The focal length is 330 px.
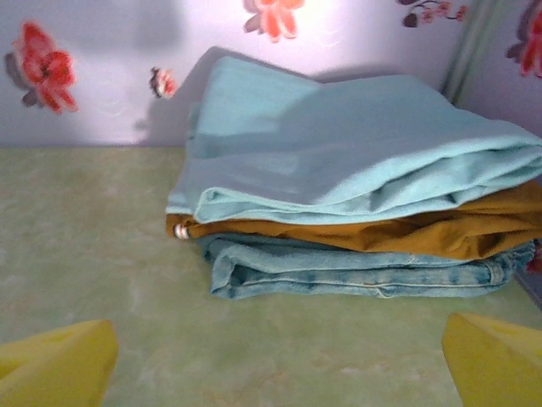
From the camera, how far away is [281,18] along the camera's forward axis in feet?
1.44

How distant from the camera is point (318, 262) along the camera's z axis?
0.31 meters

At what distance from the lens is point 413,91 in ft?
1.44

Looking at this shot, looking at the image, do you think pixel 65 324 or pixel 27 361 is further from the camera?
pixel 65 324

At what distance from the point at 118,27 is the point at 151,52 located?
4.7 cm

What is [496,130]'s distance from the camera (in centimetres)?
29.3

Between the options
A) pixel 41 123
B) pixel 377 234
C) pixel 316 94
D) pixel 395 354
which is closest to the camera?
pixel 395 354

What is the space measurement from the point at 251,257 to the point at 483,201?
0.22 meters

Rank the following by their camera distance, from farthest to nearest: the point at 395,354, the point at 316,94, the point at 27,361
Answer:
the point at 316,94 > the point at 395,354 > the point at 27,361

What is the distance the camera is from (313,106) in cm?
42.4

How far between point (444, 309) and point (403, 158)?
0.15 metres

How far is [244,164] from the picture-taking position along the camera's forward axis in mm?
323

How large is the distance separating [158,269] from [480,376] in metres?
0.31

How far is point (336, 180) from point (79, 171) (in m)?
0.37

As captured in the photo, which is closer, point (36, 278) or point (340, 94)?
point (36, 278)

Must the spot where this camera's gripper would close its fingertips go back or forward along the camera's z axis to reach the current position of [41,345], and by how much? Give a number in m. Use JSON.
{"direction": "back", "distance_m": 0.018}

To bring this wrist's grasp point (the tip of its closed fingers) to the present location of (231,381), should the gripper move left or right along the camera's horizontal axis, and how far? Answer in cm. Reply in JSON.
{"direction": "left", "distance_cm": 3.4}

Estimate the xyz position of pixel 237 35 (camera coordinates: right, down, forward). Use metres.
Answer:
(-0.049, -0.230, 0.446)

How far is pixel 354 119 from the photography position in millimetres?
404

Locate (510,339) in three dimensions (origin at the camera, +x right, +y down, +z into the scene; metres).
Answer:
(0.053, 0.030, 0.073)

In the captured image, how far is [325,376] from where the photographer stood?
263mm

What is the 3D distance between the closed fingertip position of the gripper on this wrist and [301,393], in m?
0.19

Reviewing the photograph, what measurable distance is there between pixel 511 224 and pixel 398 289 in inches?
4.60

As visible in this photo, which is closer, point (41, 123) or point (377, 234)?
point (377, 234)

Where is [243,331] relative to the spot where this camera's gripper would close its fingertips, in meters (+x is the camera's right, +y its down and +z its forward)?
(-0.028, 0.075, 0.196)

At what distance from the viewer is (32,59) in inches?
17.17

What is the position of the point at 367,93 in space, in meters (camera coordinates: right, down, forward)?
(0.126, -0.147, 0.438)
